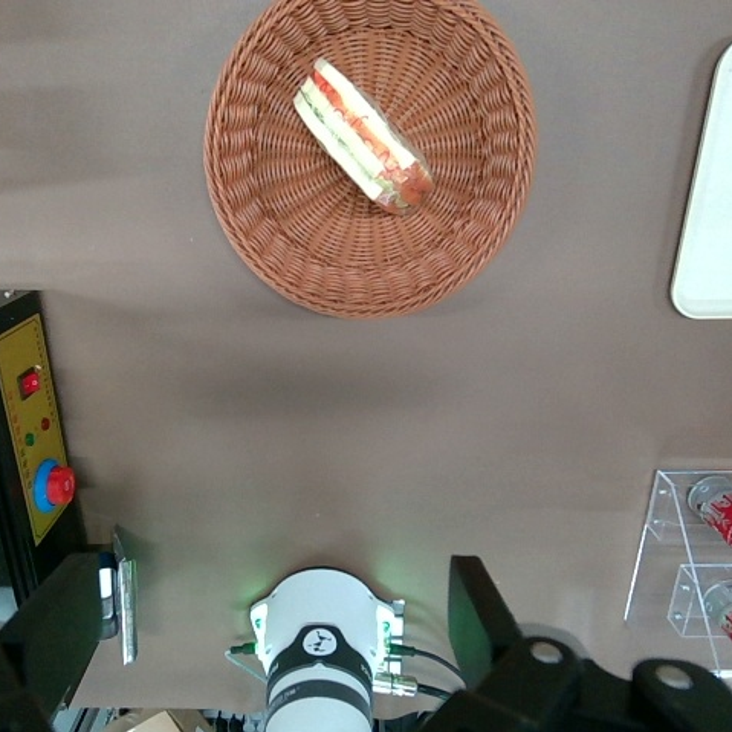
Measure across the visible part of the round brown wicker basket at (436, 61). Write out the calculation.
Real span ~ 29.0 cm
Opposite edges: (205, 158), (534, 158)
Apparent span = 534 - 205 = 329 px
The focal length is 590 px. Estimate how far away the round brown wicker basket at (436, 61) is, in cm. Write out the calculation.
Depth = focal length * real span / apparent span = 590 * 29.0 / 329 = 52.0 cm
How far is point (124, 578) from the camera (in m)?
0.72
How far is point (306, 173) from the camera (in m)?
0.57
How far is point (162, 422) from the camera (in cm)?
69.1
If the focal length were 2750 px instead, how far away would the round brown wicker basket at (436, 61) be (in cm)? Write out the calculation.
Depth = focal length * real span / apparent span = 2750 * 29.0 / 329 = 242.4 cm
